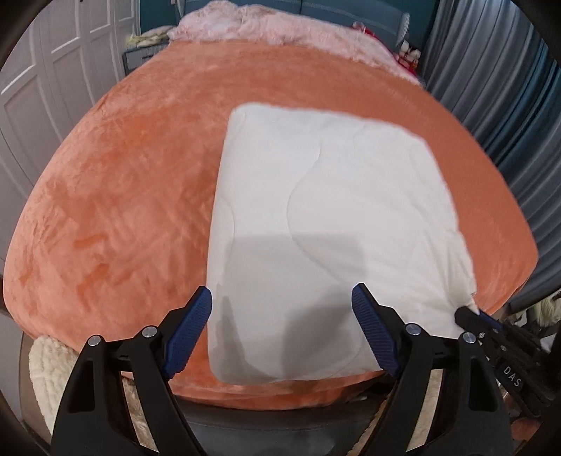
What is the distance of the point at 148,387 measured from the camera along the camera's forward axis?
40 mm

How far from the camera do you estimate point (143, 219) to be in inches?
9.82

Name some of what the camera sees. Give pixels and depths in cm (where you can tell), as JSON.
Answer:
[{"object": "orange plush bed cover", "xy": [122, 210], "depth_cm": 24.9}, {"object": "white quilted garment", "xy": [333, 210], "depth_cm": 15.2}, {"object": "pink blanket", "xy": [281, 25]}]

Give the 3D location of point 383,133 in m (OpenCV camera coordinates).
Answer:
(0.117, -0.109, 0.211)

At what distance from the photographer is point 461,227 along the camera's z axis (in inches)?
13.67

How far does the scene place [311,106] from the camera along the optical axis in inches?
19.16

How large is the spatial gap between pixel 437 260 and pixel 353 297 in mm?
105

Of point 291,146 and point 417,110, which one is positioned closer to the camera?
point 291,146

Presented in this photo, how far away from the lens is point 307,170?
17.0cm

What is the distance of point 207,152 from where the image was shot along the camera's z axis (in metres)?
0.337

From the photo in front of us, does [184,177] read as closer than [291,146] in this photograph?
No

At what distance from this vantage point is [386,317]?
77 mm

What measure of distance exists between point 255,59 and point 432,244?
906mm

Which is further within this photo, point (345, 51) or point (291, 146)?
point (345, 51)

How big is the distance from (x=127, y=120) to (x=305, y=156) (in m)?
0.467

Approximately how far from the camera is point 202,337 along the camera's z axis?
194 millimetres

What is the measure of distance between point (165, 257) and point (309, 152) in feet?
0.647

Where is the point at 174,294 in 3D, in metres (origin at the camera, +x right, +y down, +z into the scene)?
(-0.117, 0.073, 0.209)
